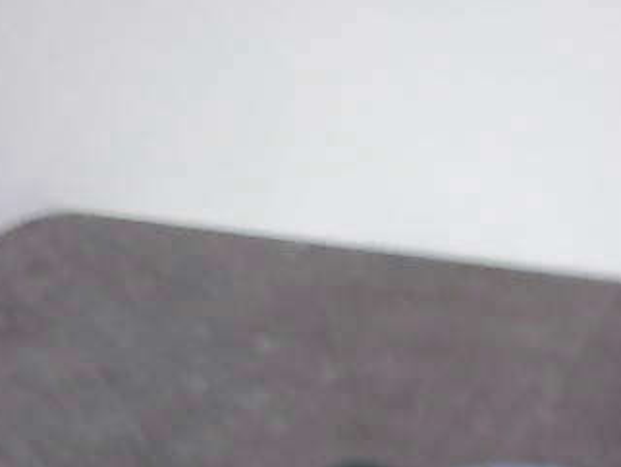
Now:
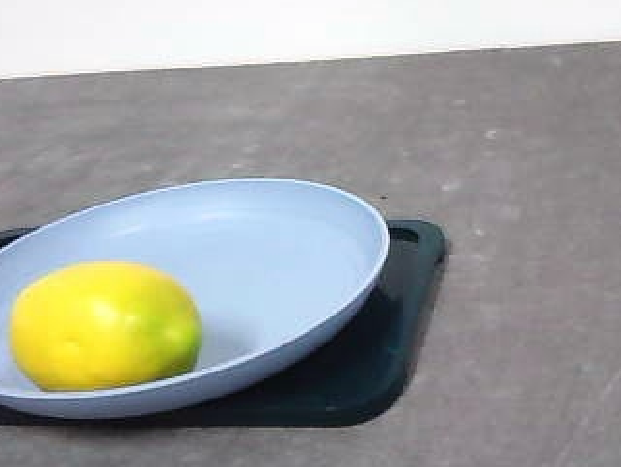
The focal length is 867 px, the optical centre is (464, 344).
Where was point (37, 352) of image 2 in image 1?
out of view
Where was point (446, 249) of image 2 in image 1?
out of view
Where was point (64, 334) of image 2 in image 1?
out of view
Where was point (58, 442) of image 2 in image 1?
out of view
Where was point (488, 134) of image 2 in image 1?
out of view
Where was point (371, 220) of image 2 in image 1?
out of view
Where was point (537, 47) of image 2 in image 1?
out of view
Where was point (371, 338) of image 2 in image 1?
out of view
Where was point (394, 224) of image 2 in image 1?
out of view
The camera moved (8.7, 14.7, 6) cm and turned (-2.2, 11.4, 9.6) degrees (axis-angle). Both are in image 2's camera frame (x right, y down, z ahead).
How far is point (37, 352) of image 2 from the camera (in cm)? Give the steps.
Match in image 1: out of view, so can't triangulate
Depth ~ 31.7 cm
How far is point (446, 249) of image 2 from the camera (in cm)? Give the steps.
Match in image 1: out of view, so can't triangulate
Depth ~ 44.9 cm
